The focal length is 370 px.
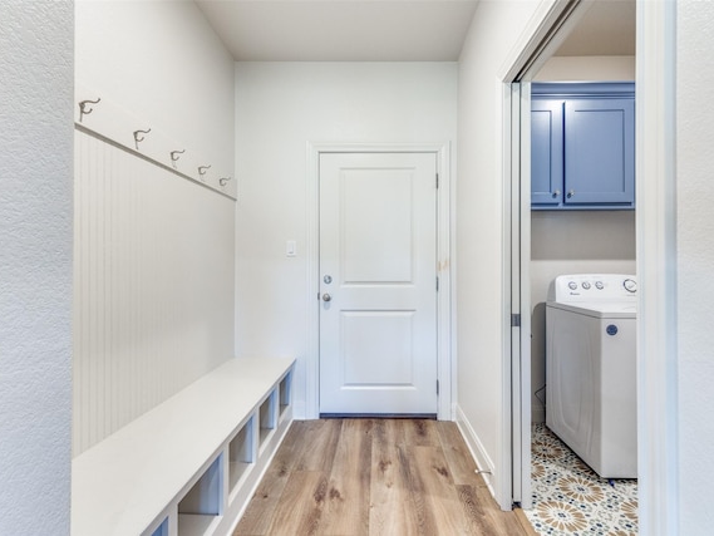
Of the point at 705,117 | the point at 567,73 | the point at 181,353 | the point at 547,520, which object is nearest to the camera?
the point at 705,117

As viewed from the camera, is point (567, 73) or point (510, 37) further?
point (567, 73)

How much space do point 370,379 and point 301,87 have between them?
2.22 m

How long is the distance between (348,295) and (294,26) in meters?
1.80

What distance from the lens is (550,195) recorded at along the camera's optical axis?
2.33 metres

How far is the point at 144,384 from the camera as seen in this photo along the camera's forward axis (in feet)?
5.50

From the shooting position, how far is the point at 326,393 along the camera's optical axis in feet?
8.85

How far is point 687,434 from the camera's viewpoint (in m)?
0.65

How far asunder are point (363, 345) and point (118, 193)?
1793 mm

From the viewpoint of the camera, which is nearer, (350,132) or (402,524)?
(402,524)

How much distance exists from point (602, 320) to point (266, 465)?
1909 mm

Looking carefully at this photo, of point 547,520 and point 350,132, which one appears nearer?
point 547,520

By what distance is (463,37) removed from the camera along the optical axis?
93.9 inches

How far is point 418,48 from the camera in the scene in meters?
2.51

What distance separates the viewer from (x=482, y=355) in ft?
6.41

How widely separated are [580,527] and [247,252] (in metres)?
2.45

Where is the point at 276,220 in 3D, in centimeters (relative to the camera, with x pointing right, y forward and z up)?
(-60, 274, 36)

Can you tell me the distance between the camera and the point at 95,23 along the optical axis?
54.3 inches

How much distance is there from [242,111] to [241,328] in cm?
161

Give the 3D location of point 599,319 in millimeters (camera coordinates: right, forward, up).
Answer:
(1218, 1819, -258)

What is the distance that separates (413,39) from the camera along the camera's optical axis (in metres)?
2.42

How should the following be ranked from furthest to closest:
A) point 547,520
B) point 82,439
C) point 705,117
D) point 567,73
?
point 567,73, point 547,520, point 82,439, point 705,117

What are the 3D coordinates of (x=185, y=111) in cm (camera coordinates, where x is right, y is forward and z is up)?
(-95, 205, 87)
